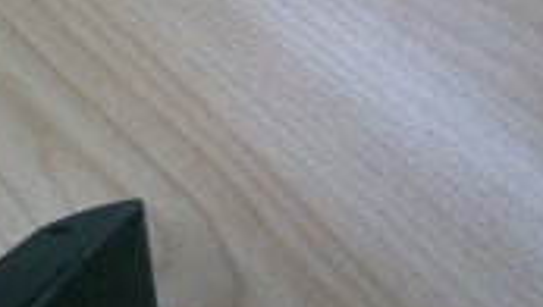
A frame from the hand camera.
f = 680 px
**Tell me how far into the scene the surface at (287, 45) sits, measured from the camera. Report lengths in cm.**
12.6 cm

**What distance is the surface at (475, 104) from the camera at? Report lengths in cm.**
11.3 cm

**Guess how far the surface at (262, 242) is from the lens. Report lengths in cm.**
10.9 cm

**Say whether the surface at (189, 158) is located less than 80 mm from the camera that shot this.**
no

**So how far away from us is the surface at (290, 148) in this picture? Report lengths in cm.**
11.6 cm

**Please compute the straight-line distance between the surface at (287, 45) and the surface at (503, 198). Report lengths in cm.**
4.8 cm

